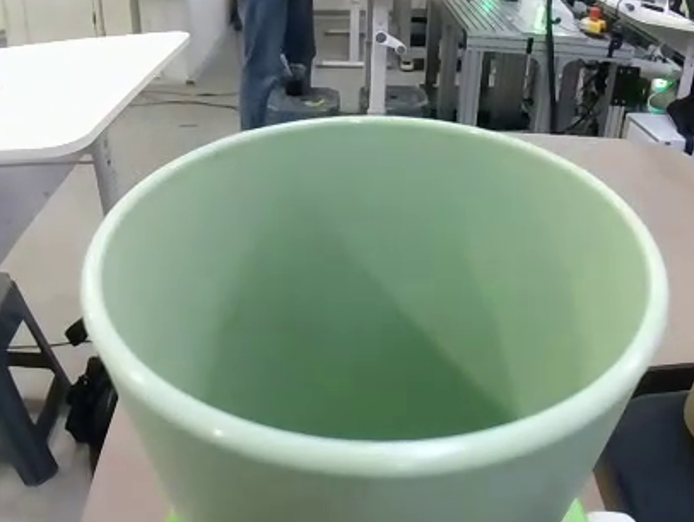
Quick one: depth of the surface at 354,161? Round it. Spell it out. Eleven centimetres.
Which is closest to the camera between the surface at 188,271 and the surface at 623,52? The surface at 188,271.
How far is the surface at 19,486 to the surface at 58,117? Round it. Spell it out. Ninety-two centimetres.
The surface at 404,480 vs the surface at 431,62: is the first one farther from the camera? Yes or no? No.
what is distance of the surface at 58,117 to the camera
Round it. Spell it out. Seventy-nine centimetres.
In this picture, how far from the camera is the surface at 19,486? Round it. Spell it out. One hundred twenty-three centimetres.
Between the surface at 188,271 and the surface at 354,161, what's the distance? Round it. Spell it out. Four centimetres.
